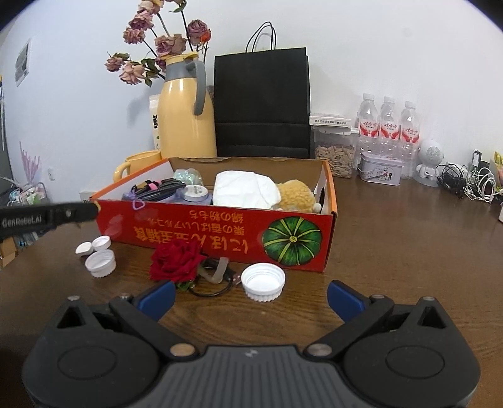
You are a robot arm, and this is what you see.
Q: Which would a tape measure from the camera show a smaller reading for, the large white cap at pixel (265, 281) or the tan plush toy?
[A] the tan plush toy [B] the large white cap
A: B
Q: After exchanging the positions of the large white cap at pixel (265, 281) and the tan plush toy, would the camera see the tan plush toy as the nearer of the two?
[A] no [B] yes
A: B
